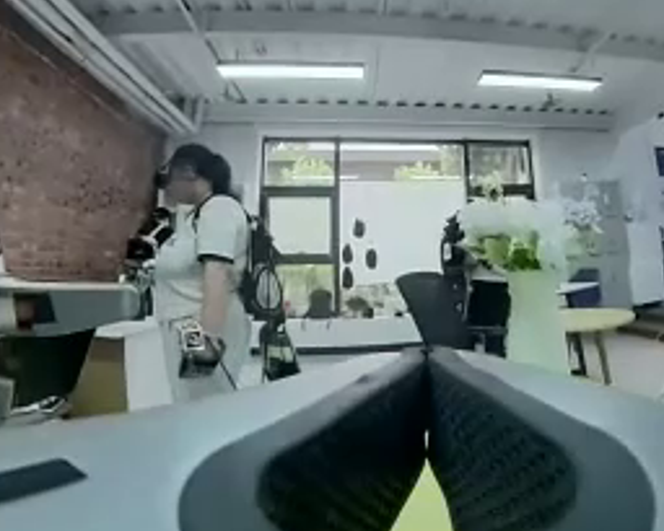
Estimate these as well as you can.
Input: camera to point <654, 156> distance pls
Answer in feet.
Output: Approximately 13.2 ft
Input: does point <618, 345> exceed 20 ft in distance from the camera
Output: No
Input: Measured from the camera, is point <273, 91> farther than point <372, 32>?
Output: Yes
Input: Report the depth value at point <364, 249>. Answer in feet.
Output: Approximately 15.7 ft
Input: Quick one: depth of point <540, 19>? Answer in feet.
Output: Approximately 7.7 ft
